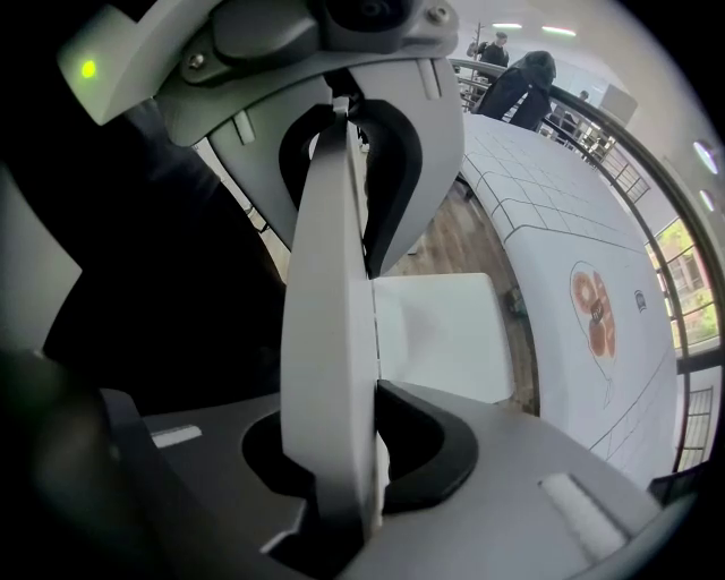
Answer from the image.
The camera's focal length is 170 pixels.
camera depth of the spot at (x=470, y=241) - 101 centimeters.
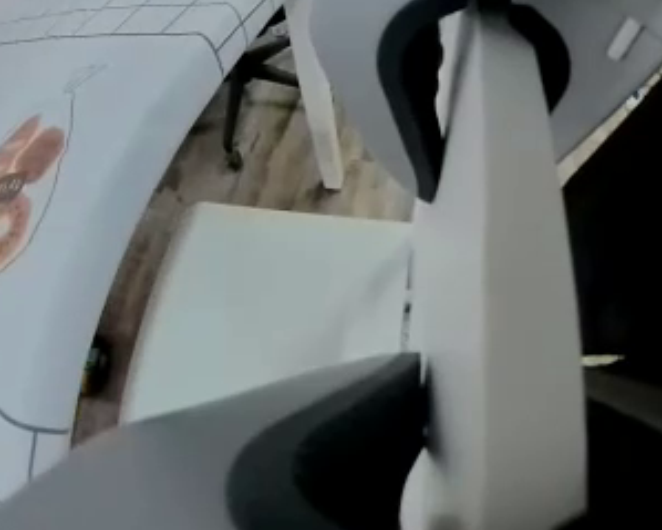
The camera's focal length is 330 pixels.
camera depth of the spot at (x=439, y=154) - 11 centimeters.
